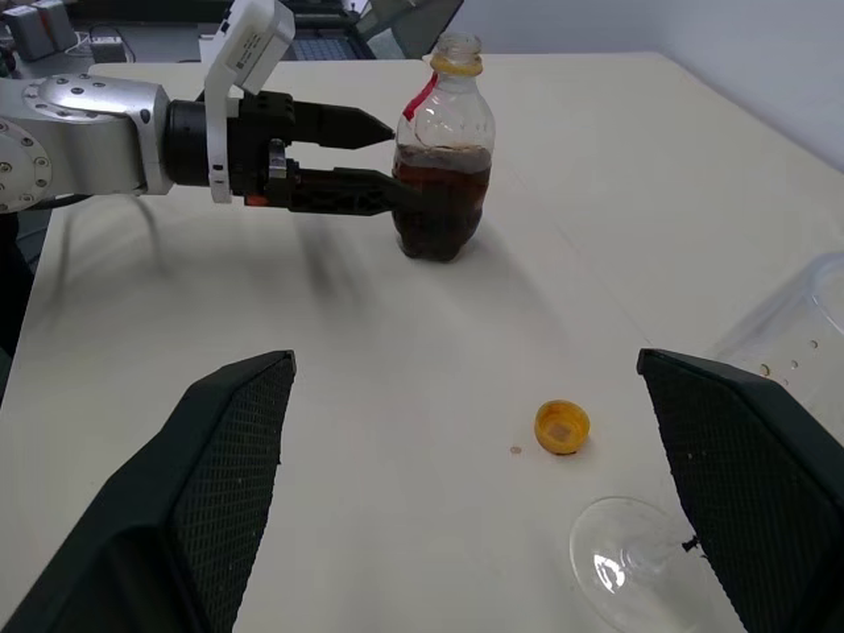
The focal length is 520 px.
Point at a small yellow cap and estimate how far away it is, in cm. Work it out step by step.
Position in the image: (561, 427)
Endpoints: (534, 427), (590, 427)
Span in the image = 590 - 534 = 56 px
Real span ≈ 3.0 cm
Depth = focal length × real span / span in the image = 520 × 3.0 / 56 = 27.9 cm
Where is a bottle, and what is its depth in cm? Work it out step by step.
Position in the image: (446, 125)
Endpoints: (432, 258), (456, 33)
Span in the image = √((456 - 432)² + (258 - 33)²) = 226 px
Real span ≈ 14.7 cm
Depth = focal length × real span / span in the image = 520 × 14.7 / 226 = 33.8 cm
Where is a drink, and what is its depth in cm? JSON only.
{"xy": [452, 177], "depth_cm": 33.0}
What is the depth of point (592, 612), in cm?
23.3
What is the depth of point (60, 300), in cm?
32.5
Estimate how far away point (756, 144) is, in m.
0.596
